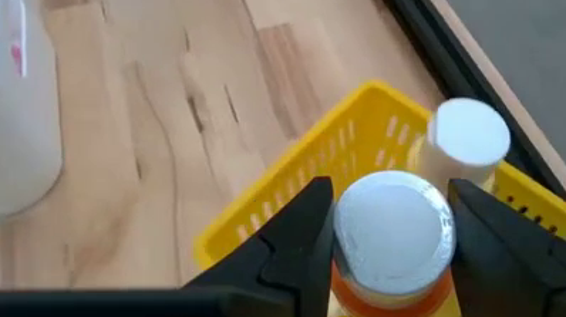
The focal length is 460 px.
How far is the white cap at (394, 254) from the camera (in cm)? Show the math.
True span ~ 2.7 cm
Opposite edges: (394, 171), (394, 304)
Span in the image = 304 - 171 = 133 px
Depth = focal length * true span / span in the image = 460 * 2.7 / 133 = 9.3 cm
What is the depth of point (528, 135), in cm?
27.8
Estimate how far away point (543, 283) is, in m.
0.060
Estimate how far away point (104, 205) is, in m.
0.232
